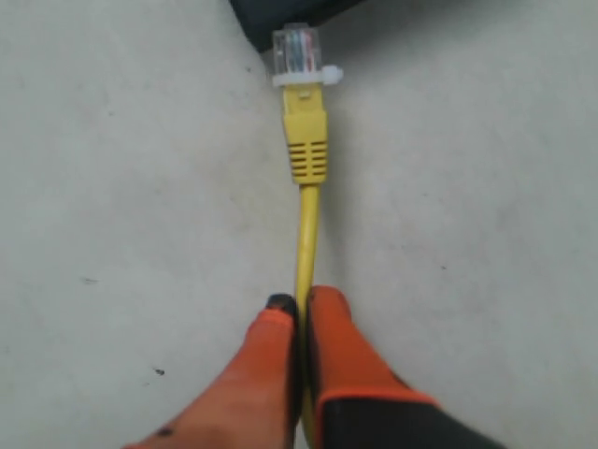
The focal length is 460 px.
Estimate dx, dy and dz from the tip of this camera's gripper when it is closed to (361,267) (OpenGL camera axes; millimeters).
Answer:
(19, 13, -30)

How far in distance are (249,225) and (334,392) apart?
84mm

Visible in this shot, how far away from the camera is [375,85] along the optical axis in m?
0.143

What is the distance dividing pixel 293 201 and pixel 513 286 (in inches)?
2.96

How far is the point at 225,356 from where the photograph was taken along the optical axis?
0.515ft

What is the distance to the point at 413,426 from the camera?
0.062 meters

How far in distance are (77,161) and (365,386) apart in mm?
122

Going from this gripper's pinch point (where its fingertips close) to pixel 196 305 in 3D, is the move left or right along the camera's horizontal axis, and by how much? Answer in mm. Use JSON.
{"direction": "left", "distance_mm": 36}

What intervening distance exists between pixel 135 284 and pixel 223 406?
0.096m

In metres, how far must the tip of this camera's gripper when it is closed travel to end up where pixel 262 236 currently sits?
0.041

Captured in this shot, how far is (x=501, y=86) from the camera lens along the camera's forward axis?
14.1cm

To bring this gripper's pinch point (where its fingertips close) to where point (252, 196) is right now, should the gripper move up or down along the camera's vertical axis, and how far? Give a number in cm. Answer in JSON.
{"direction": "up", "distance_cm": 3.6}

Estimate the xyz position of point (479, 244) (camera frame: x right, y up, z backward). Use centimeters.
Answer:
(5.8, -1.3, -14.7)

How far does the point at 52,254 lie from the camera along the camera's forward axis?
15.6cm

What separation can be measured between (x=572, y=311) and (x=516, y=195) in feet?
0.138

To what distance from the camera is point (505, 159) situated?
5.65 inches

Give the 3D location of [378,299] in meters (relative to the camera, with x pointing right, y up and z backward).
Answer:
(0.027, -0.031, -0.152)

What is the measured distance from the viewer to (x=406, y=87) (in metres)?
0.142

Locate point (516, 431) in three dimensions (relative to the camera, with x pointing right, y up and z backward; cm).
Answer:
(7.2, -7.5, -15.4)

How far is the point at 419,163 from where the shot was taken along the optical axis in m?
0.145

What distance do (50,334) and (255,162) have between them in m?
0.093

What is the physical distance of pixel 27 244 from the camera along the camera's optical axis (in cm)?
15.7
